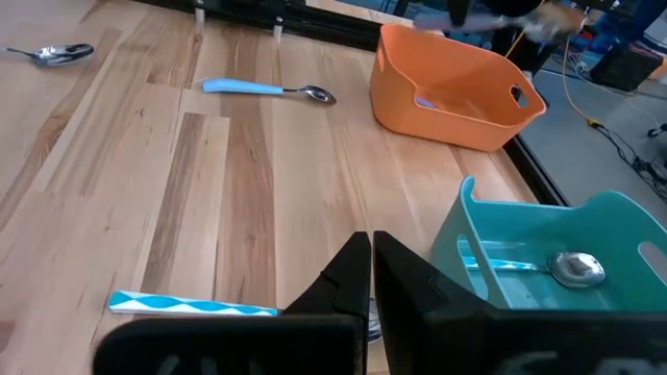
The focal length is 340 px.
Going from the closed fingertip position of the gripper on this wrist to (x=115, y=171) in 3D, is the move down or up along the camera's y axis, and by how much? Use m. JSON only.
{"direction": "up", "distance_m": 0.032}

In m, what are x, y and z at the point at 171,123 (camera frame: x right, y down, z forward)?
(-0.162, -0.063, 0.323)

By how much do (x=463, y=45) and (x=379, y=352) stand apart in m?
0.413

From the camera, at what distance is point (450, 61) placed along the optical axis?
480 mm

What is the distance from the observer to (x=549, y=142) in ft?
7.875

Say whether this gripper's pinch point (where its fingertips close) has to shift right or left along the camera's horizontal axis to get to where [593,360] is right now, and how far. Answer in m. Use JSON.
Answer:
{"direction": "right", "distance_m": 0.017}

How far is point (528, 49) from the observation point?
274.4 cm

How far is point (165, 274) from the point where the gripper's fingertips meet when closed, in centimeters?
18.2

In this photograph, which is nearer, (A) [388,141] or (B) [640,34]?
(A) [388,141]

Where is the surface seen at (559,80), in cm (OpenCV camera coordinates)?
(215.5, -105.9, 328.9)

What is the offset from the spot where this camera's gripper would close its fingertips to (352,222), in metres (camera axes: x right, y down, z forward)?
(0.001, 0.012, 0.197)

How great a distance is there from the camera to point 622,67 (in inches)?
136.11

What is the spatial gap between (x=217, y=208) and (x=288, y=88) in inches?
7.99

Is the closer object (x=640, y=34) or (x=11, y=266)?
(x=11, y=266)

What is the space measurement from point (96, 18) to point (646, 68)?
15.559 ft

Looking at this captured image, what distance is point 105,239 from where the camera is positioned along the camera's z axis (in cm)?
23.4

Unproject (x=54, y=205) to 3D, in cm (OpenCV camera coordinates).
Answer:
(-20.4, 1.2, 23.9)

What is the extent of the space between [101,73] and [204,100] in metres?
0.103

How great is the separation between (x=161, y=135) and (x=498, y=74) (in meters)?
0.440

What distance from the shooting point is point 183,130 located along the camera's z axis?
0.322 metres

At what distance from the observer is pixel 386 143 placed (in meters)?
0.399

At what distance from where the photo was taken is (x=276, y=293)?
24.3cm

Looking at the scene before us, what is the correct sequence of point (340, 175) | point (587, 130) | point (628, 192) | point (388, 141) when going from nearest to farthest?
1. point (340, 175)
2. point (388, 141)
3. point (628, 192)
4. point (587, 130)

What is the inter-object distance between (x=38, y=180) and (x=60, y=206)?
31mm

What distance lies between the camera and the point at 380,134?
408 millimetres

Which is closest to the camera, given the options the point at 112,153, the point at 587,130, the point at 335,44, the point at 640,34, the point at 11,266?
the point at 11,266
